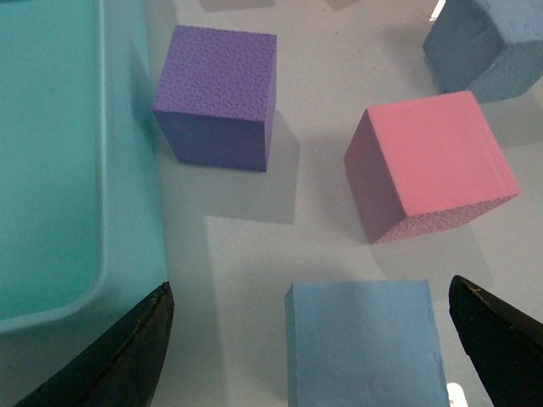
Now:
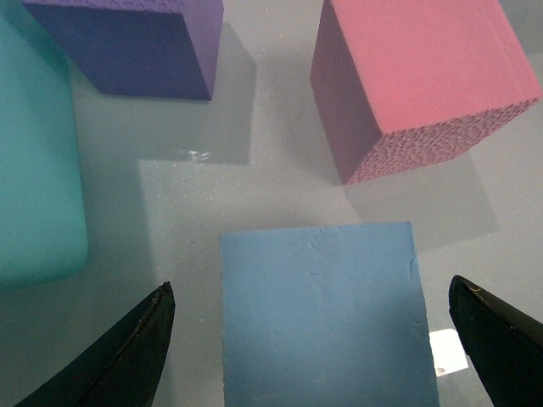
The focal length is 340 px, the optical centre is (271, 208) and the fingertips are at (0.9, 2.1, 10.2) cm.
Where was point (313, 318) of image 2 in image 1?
[360, 347]
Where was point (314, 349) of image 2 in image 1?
[360, 370]
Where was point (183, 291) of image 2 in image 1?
[244, 325]
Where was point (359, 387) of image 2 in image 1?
[392, 399]
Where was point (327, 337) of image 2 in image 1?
[370, 361]
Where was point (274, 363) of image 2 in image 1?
[332, 379]
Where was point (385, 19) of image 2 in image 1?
[408, 132]
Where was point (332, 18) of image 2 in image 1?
[369, 128]
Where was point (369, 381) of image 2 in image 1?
[400, 395]
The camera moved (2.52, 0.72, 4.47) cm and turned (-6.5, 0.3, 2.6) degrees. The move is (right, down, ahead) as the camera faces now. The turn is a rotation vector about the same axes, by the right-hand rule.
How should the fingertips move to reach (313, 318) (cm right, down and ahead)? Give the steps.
Same point in image 1: (360, 347)
Lens distortion: small
Corrected for the turn = (360, 347) rotated by (6.5, -0.3, -2.6) degrees = (360, 300)
Disparity in x = 360 - 313 = 47 px
Pixels from centre = 360 - 271 = 89 px
Depth = (focal length * move right - pixels from centre * move ahead) / disparity = (340 * 2.52 - 89 * 4.47) / 47 = (856.8 - 397.83) / 47 = 458.97 / 47 = 9.8 cm
Right of the camera = (x - centre x) * depth / focal length = (313 - 271) * 9.8 / 340 = 1.2 cm
Down from the camera = (y - centre y) * depth / focal length = (318 - 208) * 9.8 / 340 = 3.2 cm
Offset = (right, down, depth) - fingertips = (1.2, 3.2, 9.8) - (0.9, 2.1, 10.2) = (0.3, 1.1, -0.4) cm
Between the fingers? yes
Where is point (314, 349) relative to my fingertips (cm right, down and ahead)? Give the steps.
Same point in image 1: (360, 370)
Lens distortion: small
Corrected for the turn = (360, 370) rotated by (6.5, -0.3, -2.6) degrees = (360, 321)
Disparity in x = 360 - 314 = 46 px
Pixels from centre = 360 - 271 = 89 px
Depth = (focal length * move right - pixels from centre * move ahead) / disparity = (340 * 2.52 - 89 * 4.47) / 46 = (856.8 - 397.83) / 46 = 458.97 / 46 = 10.0 cm
Right of the camera = (x - centre x) * depth / focal length = (314 - 271) * 10.0 / 340 = 1.3 cm
Down from the camera = (y - centre y) * depth / focal length = (349 - 208) * 10.0 / 340 = 4.1 cm
Offset = (right, down, depth) - fingertips = (1.3, 4.1, 10.0) - (0.9, 2.1, 10.2) = (0.4, 2.0, -0.2) cm
Between the fingers? maybe
